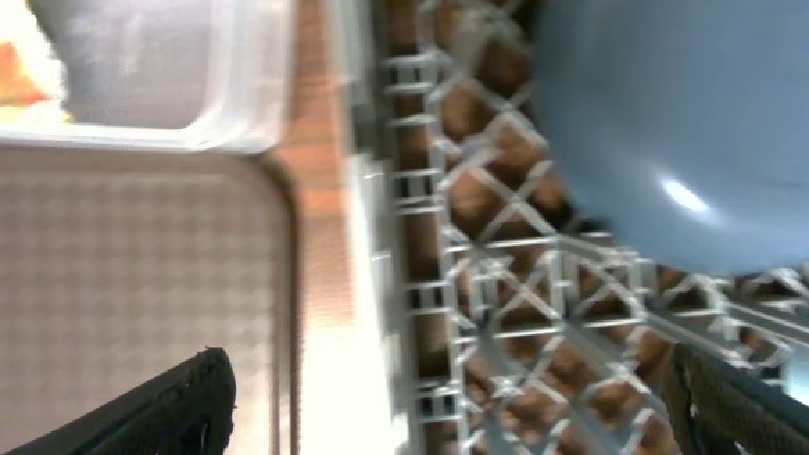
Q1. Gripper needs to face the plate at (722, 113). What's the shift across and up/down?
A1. Right 11.0 centimeters, up 3.7 centimeters.

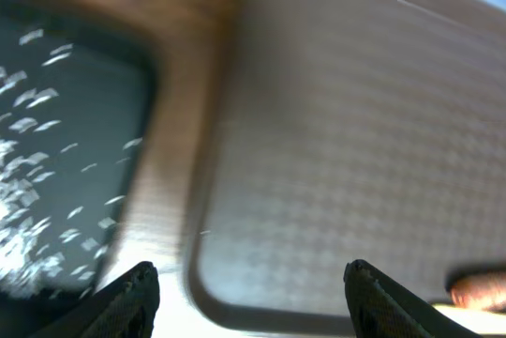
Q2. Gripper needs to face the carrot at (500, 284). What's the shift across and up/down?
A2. Right 22.5 centimeters, down 13.8 centimeters.

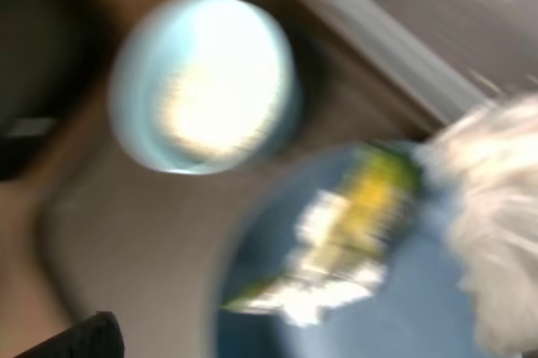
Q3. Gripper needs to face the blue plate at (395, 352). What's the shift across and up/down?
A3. Right 4.8 centimeters, down 11.7 centimeters.

